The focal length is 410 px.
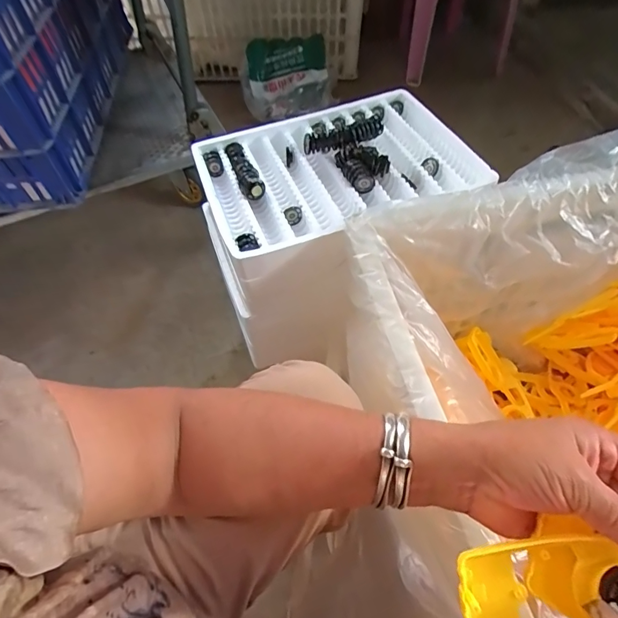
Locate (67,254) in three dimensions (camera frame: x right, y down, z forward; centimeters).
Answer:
(-65.6, -14.8, 111.7)

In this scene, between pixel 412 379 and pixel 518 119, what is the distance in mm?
1130

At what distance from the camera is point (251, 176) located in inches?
20.12

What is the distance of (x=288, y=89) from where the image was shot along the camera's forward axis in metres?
1.206

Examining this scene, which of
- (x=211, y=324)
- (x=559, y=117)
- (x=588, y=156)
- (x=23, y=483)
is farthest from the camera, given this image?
(x=559, y=117)

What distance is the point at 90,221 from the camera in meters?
1.077

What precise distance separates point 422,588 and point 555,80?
1.313 m

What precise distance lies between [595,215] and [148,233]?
38.79 inches

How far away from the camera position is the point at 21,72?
0.663m

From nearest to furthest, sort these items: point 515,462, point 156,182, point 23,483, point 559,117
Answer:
1. point 23,483
2. point 515,462
3. point 156,182
4. point 559,117

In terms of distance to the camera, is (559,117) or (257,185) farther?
(559,117)

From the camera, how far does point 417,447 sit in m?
0.239

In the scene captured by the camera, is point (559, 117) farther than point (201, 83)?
No

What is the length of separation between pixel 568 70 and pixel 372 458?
1.323 m

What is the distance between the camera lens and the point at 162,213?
1.077 m

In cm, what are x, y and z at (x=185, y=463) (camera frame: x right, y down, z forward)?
(-8.1, 10.2, 27.1)

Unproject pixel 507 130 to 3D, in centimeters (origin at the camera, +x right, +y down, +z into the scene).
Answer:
(57.2, -51.6, 118.5)

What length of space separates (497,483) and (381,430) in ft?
0.222

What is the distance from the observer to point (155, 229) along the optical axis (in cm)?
109.1

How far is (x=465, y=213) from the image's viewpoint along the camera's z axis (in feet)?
1.495

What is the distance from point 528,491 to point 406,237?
297 millimetres

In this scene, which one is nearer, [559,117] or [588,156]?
[588,156]

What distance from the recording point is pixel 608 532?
20.3cm
